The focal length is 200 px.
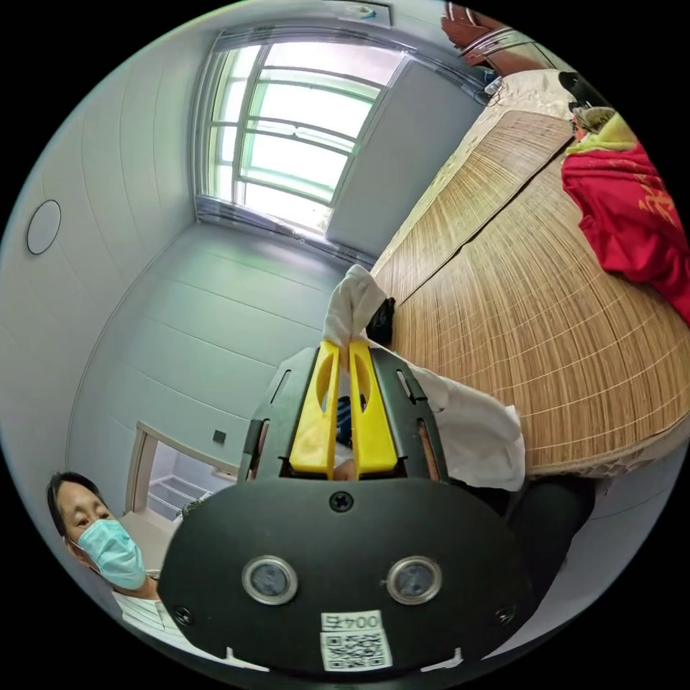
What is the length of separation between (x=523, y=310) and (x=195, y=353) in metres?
2.432

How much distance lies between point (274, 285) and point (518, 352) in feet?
8.364

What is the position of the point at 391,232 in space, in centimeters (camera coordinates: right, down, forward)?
(57.7, -147.9, 223.5)

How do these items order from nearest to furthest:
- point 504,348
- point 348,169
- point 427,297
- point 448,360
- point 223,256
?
point 504,348 < point 448,360 < point 427,297 < point 348,169 < point 223,256

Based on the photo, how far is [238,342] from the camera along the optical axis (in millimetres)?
1967

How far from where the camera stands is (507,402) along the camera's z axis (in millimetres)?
352

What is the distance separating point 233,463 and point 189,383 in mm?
893

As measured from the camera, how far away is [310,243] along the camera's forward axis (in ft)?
8.637

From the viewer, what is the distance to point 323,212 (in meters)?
2.359

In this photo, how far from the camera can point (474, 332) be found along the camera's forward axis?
1.721 ft

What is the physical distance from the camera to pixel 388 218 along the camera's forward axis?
6.803 ft

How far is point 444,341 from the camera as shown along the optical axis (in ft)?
2.127

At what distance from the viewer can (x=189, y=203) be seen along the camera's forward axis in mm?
2110

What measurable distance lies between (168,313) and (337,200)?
2405 mm

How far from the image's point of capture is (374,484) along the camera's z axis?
4.9cm

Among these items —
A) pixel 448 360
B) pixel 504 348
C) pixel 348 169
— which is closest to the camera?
pixel 504 348

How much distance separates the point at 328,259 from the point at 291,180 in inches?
49.95

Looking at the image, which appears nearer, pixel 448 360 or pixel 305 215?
pixel 448 360

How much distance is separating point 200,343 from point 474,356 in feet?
7.562

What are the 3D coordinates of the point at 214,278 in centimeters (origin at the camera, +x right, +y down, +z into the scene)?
(-165.8, -91.9, 215.3)

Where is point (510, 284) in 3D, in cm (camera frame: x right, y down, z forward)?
(45.4, -18.1, 42.5)

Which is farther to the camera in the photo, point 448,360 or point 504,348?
point 448,360

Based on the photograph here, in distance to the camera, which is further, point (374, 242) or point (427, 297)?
point (374, 242)
